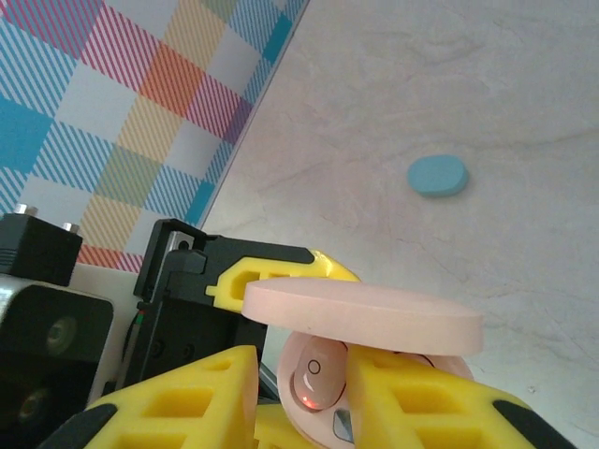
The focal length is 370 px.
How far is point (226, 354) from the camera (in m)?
0.08
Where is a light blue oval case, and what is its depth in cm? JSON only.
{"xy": [437, 177], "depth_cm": 38.0}
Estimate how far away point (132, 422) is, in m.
0.06
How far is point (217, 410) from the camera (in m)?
0.06
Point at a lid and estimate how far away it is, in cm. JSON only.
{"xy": [365, 319], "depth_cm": 7.2}
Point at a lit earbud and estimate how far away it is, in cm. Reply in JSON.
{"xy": [314, 379], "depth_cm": 11.0}
